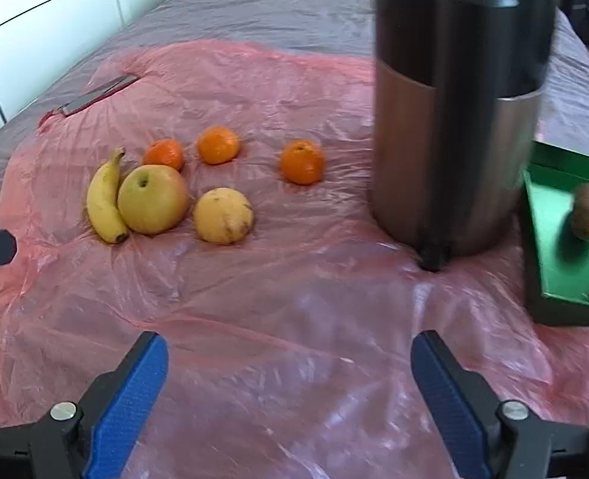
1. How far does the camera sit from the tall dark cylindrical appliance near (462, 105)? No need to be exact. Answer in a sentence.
It's 14 cm away.
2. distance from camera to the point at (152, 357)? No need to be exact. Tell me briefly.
Somewhere near 10 cm.
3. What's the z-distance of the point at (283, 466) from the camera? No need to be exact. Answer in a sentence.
It's roughly 18 cm from the lens.
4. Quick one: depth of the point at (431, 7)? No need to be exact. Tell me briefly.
Maybe 16 cm.
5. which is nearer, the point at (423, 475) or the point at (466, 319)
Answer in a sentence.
The point at (423, 475) is closer.
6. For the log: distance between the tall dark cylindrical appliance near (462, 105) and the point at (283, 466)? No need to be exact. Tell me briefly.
20 cm
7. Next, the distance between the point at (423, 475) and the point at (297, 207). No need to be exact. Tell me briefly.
Best guess: 25 cm.
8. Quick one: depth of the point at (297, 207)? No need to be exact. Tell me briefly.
About 34 cm from the camera.
